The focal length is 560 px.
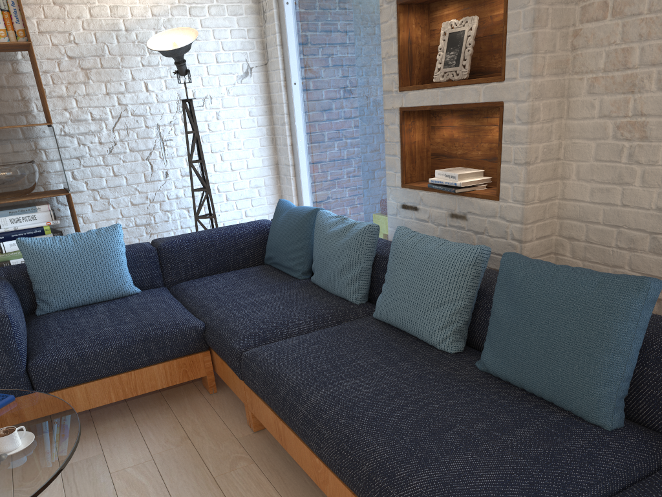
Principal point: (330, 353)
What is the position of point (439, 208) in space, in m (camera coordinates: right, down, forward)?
(0.51, -0.68, 2.63)

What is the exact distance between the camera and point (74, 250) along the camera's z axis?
9.68 ft

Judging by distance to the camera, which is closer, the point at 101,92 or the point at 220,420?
the point at 220,420

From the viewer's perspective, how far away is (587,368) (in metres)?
1.57

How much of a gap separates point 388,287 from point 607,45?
3.70ft

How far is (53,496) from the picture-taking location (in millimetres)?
2199

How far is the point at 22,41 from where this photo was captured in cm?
322

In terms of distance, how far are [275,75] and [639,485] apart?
12.5 ft

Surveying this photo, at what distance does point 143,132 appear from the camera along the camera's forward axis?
3968 mm

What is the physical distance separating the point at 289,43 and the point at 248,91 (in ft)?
1.58

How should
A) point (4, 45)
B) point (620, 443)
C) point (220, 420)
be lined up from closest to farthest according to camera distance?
point (620, 443) → point (220, 420) → point (4, 45)

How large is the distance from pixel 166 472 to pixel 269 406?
0.51 meters

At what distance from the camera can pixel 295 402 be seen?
1945 millimetres

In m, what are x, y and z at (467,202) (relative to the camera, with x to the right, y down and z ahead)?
(0.59, -0.66, 2.46)

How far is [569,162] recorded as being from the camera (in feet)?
7.08

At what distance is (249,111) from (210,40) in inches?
20.8

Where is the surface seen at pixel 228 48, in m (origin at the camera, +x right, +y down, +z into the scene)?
(-0.74, -2.20, 4.06)

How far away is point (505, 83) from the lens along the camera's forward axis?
211 cm

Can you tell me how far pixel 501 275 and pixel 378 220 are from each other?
1.86 meters

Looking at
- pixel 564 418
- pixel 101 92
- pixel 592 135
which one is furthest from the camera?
pixel 101 92

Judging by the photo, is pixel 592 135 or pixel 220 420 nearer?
pixel 592 135

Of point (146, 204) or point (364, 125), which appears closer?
point (364, 125)

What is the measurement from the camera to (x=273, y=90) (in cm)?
423
